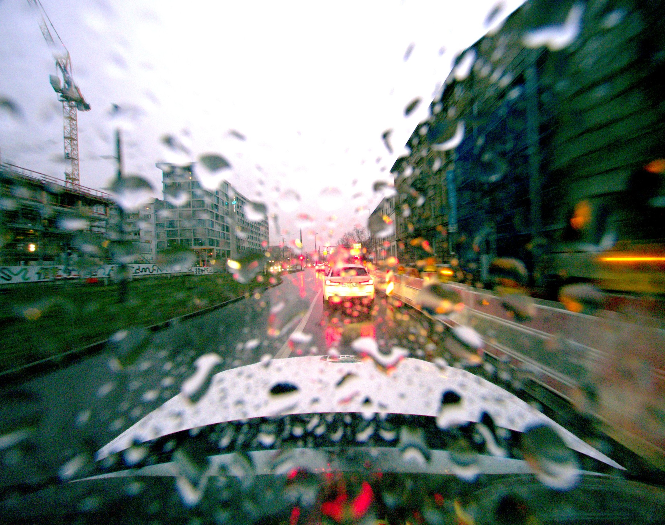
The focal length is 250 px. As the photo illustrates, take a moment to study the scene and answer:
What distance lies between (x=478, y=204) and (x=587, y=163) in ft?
28.5

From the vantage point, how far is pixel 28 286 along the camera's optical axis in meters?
31.7

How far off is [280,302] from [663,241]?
9.39 meters

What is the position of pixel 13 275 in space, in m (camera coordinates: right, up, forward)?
(-39.24, -1.76, 30.13)

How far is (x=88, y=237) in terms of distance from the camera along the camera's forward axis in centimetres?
4489

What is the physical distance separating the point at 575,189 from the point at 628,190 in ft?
1.49

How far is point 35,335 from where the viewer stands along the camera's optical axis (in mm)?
5775

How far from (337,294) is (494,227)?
7.97 meters

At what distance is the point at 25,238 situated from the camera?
41.7m

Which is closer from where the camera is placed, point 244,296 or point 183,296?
point 244,296

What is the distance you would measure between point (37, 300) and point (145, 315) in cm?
1766

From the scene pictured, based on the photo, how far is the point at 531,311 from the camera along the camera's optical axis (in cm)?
284

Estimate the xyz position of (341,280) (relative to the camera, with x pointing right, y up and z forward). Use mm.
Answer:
(121, -597, 7901)

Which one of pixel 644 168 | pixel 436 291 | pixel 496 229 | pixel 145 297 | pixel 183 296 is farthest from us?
pixel 145 297

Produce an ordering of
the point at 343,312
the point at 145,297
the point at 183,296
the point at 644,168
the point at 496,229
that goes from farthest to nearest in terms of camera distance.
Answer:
the point at 145,297 > the point at 183,296 > the point at 496,229 > the point at 343,312 > the point at 644,168

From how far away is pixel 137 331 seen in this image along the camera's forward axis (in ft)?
18.2

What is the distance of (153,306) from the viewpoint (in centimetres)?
1007

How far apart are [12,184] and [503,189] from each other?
650 inches

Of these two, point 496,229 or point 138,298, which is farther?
point 138,298

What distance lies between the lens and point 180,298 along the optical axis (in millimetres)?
12954

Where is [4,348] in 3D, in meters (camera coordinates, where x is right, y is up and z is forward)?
(-6.43, -1.67, 4.81)

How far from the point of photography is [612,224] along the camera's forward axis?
2.92 metres

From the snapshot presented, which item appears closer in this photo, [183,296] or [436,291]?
[436,291]
